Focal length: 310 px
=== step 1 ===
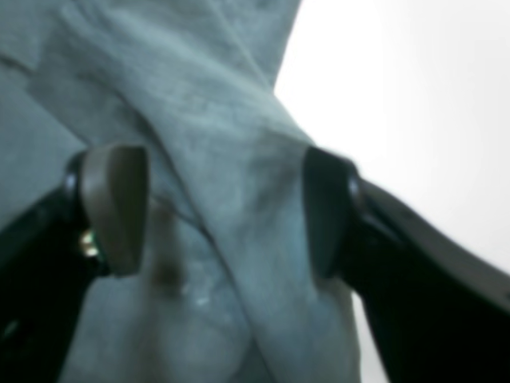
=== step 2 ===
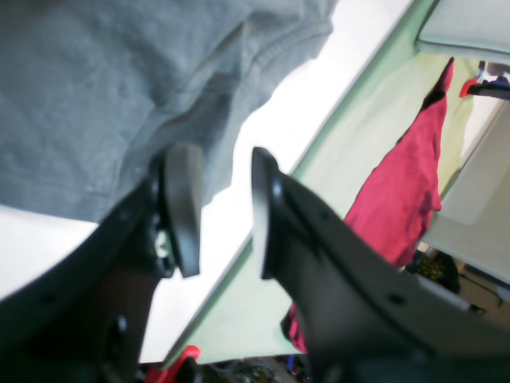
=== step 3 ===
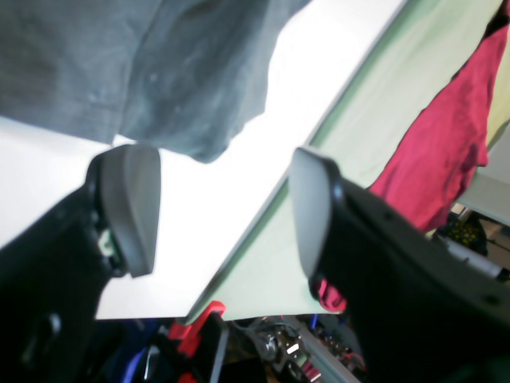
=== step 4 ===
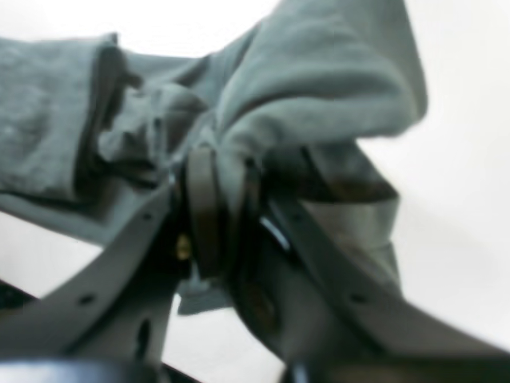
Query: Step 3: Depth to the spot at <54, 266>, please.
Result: 6.5 centimetres
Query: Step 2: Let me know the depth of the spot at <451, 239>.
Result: 109.5 centimetres
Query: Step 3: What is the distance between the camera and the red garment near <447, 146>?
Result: 61.0 centimetres
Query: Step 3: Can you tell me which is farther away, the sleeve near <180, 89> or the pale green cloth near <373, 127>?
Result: the pale green cloth
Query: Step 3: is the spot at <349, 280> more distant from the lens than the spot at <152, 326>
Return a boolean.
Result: false
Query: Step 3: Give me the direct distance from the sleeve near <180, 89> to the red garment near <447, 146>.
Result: 60.1 centimetres
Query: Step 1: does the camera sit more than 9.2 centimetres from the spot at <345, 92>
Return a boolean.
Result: true
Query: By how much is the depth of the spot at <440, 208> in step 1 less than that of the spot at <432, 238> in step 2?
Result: 95.3 centimetres
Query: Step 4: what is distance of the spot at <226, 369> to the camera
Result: 22.5 centimetres
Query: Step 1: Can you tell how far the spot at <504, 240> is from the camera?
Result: 17.0 centimetres
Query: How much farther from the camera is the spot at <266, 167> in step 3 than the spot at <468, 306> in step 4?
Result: 4.8 centimetres
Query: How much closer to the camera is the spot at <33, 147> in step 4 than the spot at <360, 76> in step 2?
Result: 13.7 centimetres
